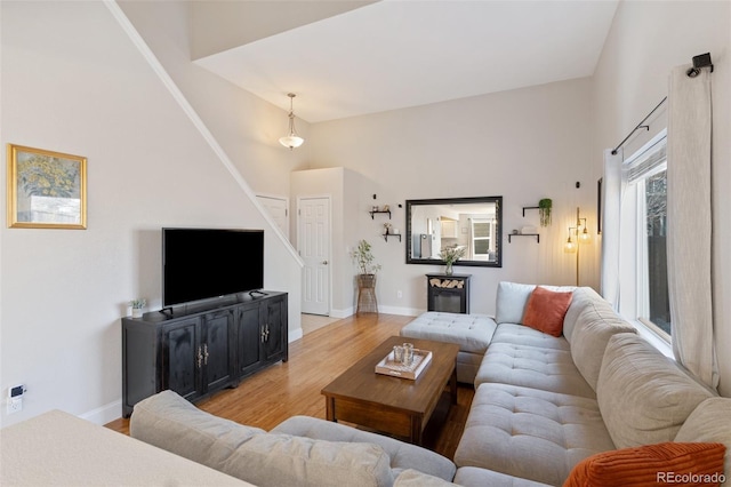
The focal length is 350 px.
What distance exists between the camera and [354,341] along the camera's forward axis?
4.43m

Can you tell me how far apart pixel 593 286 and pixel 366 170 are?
3824mm

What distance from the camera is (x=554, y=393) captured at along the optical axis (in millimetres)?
1982

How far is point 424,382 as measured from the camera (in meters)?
2.20

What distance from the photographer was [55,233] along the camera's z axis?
2.32 metres

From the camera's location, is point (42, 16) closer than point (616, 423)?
No

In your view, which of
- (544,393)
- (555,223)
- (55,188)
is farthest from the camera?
(555,223)

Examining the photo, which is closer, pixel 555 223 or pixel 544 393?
pixel 544 393

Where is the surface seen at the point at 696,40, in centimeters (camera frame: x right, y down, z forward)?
(158, -97, 166)

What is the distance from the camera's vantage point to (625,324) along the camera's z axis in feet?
7.02

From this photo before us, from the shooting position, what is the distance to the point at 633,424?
1328mm

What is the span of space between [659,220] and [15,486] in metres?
3.35

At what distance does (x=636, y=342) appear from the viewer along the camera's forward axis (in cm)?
174

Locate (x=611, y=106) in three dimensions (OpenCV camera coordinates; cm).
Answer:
(242, -134, 342)

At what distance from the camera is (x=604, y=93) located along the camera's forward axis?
149 inches

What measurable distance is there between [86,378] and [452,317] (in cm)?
322

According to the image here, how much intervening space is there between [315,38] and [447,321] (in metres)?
3.31

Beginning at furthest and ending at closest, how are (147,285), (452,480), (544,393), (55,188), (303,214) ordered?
(303,214)
(147,285)
(55,188)
(544,393)
(452,480)

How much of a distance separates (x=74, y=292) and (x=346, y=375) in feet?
6.48

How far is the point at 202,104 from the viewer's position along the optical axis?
4492mm

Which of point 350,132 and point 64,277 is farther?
point 350,132

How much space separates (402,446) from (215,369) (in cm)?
206

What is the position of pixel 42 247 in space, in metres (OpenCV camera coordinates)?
(-2.10, 0.03, 2.26)
